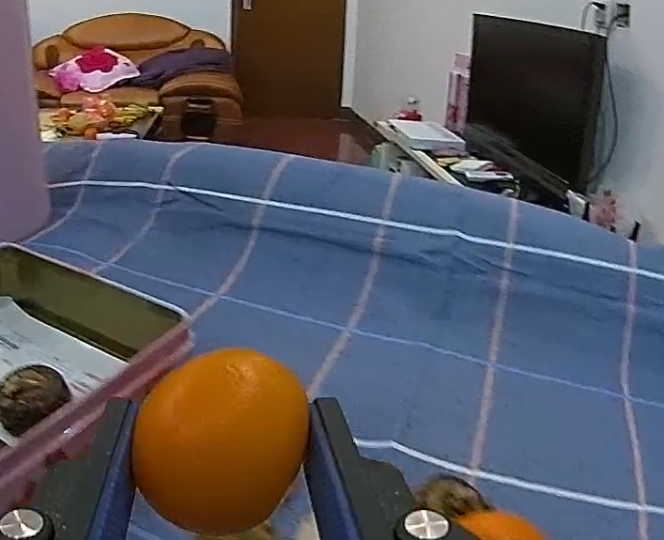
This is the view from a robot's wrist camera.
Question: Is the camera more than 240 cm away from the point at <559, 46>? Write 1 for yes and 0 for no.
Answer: 0

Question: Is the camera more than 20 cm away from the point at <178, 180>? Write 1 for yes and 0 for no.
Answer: 1

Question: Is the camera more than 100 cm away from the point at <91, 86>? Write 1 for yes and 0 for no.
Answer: 1

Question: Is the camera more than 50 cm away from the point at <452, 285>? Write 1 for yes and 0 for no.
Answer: 0

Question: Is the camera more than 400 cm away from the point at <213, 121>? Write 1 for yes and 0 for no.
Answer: 0

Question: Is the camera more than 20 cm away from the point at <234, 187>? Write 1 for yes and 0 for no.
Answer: 1

